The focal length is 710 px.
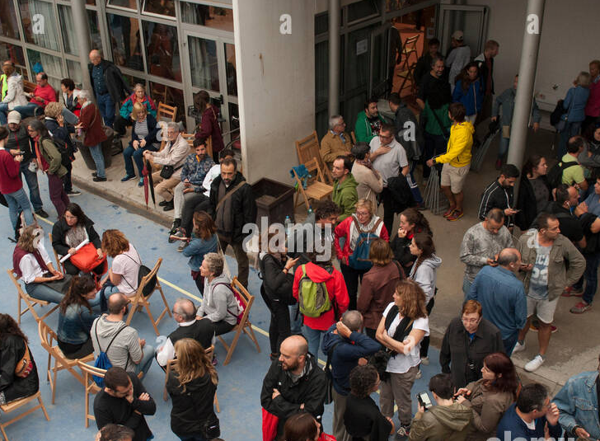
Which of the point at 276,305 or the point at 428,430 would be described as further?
the point at 276,305

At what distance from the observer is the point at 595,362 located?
25.0 ft

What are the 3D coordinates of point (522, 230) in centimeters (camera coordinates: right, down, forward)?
(280, 13, 901)

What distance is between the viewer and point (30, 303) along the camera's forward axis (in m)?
8.37

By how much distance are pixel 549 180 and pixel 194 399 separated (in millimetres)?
5597

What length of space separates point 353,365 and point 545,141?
29.8 ft

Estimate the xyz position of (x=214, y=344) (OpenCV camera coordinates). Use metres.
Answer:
(-1.00, 1.45, 8.22)

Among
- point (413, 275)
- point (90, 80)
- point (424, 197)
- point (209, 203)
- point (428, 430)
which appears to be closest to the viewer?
point (428, 430)

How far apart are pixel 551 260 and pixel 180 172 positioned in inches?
221

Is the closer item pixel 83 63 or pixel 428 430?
pixel 428 430

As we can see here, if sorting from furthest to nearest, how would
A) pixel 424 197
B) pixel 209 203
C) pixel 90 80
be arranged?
pixel 90 80 > pixel 424 197 > pixel 209 203

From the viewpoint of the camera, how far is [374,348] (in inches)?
236

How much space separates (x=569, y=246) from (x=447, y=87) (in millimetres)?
5194

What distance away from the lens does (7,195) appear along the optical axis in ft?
33.7

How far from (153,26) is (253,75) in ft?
11.0

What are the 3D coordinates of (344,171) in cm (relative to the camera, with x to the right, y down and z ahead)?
(54, -58, 865)

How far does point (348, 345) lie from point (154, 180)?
6.21 metres

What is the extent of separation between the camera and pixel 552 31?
13.5 meters

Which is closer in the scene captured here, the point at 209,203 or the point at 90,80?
the point at 209,203

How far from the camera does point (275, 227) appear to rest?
363 inches

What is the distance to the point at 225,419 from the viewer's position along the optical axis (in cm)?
708

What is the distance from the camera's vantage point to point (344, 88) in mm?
12733

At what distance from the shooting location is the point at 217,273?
703cm
